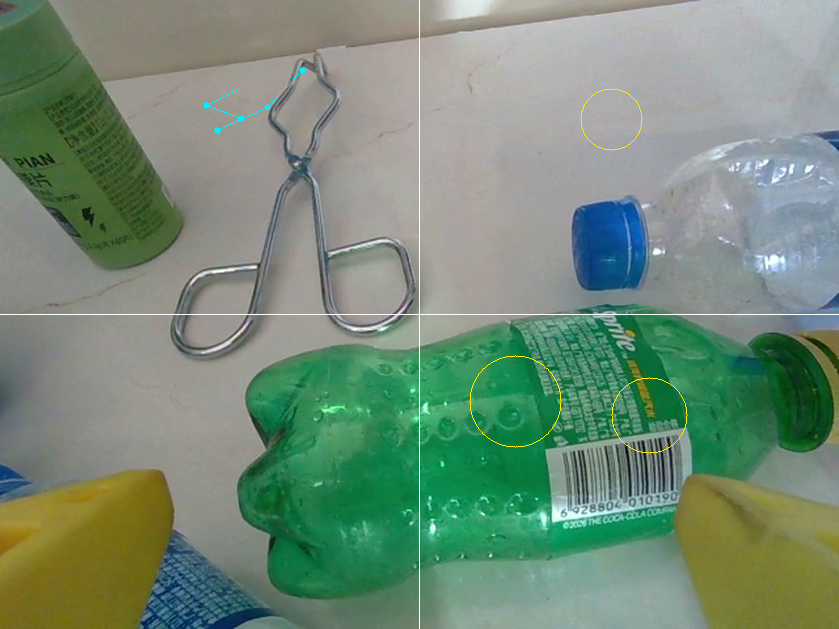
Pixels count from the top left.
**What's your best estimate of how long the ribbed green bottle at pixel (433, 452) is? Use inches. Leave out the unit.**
5.2

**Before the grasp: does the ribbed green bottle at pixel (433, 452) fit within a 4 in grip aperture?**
Yes

